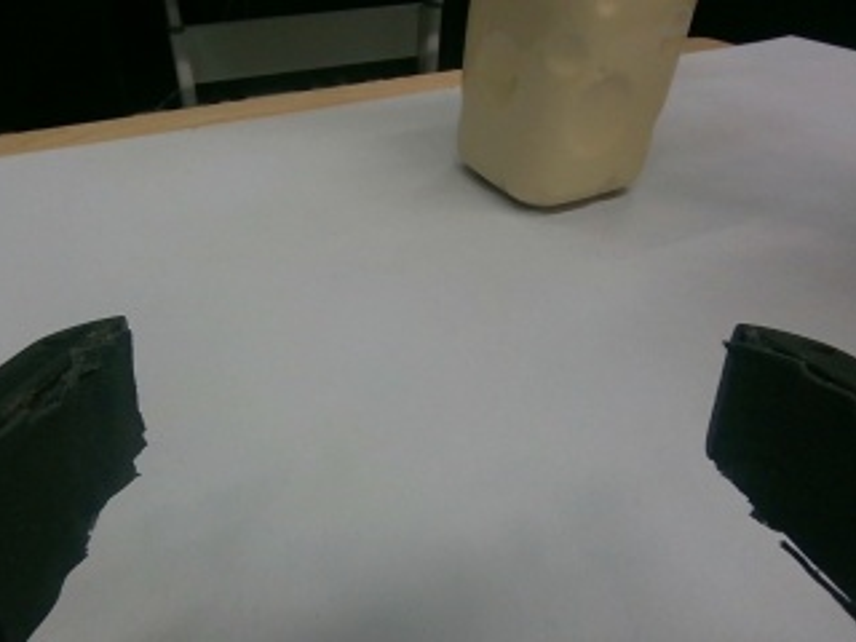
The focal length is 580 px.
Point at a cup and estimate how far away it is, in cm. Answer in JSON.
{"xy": [571, 92], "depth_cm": 25.6}
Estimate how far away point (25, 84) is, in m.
1.490
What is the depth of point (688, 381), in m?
0.208
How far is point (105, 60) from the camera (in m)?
1.458
